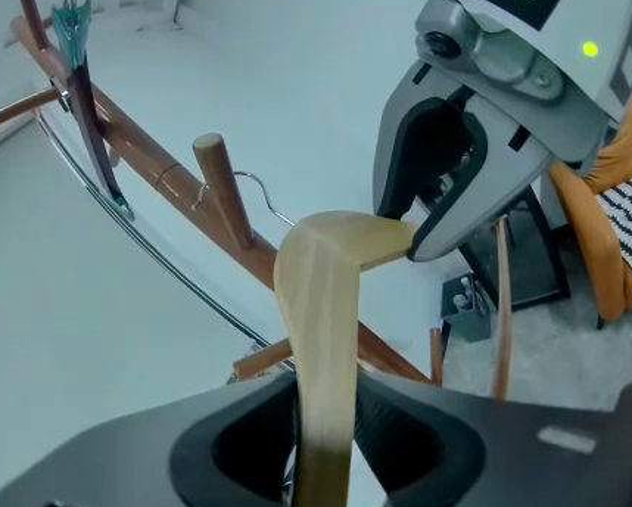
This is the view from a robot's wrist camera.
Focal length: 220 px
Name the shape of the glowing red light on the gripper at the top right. The glowing light is round, but it is yellow-green rather than red.
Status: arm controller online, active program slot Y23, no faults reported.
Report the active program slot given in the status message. The active program slot is Y23.
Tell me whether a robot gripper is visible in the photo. Yes, one is visible.
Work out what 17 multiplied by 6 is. 17 multiplied by 6 is 102.
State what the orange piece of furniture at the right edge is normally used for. It is normally used for sitting on.
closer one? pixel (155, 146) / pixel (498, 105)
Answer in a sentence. Looking at pixel (155, 146) and pixel (498, 105), what sits nearer the lens is pixel (498, 105).
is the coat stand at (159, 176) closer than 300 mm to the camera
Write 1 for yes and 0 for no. 1
